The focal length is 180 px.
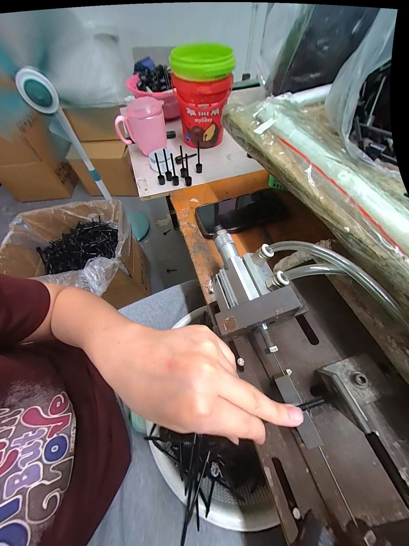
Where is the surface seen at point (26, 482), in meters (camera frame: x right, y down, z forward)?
(-0.163, 0.192, 0.162)

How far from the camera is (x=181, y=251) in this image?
3.797ft

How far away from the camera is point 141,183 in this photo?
1.314ft

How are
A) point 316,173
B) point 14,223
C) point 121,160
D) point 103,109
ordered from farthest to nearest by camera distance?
point 121,160
point 103,109
point 14,223
point 316,173

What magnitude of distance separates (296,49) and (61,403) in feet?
1.957

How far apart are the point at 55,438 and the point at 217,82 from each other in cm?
61.1

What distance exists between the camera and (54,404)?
0.622 ft

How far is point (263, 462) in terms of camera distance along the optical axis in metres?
0.163

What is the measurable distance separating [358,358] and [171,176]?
0.432m

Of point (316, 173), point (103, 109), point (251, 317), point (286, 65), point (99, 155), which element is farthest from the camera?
point (99, 155)

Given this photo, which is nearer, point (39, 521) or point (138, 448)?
point (39, 521)

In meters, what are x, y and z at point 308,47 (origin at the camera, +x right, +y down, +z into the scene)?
(0.162, -0.351, 0.275)

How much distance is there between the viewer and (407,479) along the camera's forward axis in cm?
13.6

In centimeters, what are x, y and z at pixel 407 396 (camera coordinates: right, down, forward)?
(17.5, 10.7, 15.2)

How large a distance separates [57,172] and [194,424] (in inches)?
74.23

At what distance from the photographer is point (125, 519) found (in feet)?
0.804

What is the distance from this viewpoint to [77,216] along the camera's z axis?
0.799 meters

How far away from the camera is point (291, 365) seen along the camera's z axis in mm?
185

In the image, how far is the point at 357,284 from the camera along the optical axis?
0.212 metres

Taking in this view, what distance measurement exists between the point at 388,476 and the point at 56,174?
1991 mm

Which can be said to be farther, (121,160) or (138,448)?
(121,160)

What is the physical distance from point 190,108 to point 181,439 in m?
0.678
